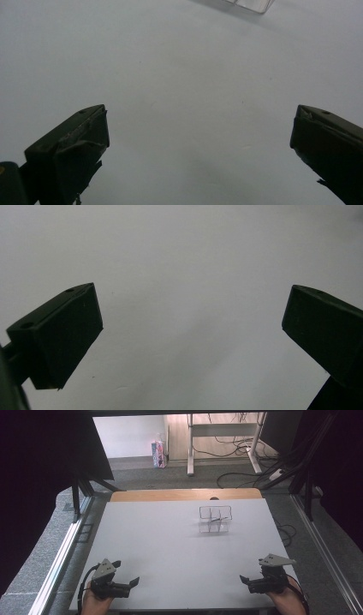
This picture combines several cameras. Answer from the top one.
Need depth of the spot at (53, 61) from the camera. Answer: Approximately 21.6 cm
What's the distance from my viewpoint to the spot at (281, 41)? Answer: Approximately 22.4 cm
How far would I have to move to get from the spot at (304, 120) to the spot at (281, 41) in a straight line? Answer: Approximately 18.1 cm
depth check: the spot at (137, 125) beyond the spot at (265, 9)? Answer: No
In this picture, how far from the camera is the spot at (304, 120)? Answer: Approximately 7.9 cm
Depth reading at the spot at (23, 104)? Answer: Approximately 18.9 cm
